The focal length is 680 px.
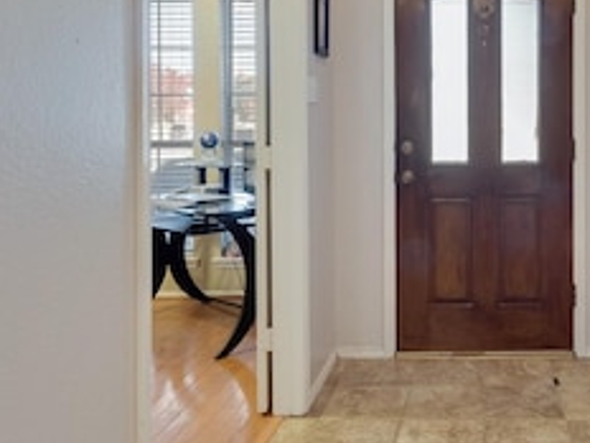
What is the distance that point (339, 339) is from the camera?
11.8ft

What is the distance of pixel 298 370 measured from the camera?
2980mm

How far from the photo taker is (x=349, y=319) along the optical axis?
3.58 meters

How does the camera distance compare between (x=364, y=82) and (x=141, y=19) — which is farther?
(x=364, y=82)

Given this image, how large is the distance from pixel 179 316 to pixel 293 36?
7.72 feet

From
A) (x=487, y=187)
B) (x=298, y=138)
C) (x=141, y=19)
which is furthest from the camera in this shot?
(x=487, y=187)

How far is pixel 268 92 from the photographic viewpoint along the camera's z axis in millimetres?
2885

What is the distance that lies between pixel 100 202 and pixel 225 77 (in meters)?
3.58

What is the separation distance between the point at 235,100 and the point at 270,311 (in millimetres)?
2244

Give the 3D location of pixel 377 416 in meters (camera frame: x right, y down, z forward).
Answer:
(0.36, 0.77, 2.93)

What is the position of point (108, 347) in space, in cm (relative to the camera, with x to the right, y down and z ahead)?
(-33, 22, 150)

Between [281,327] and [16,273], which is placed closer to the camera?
[16,273]

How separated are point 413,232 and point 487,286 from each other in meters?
0.46

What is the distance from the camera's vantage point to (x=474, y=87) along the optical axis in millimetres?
3269

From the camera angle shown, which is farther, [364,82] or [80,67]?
[364,82]

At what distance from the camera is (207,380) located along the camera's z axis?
355cm

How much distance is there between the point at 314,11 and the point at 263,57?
12.6 inches

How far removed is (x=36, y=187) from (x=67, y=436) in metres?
0.45

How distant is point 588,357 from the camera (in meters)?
3.27

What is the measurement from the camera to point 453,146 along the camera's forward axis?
3353 mm

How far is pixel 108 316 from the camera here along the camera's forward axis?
1.49 m

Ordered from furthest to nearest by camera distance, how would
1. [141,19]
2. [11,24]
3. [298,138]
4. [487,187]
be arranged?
1. [487,187]
2. [298,138]
3. [141,19]
4. [11,24]

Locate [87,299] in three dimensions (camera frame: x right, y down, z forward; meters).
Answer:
(-0.35, 0.13, 1.42)
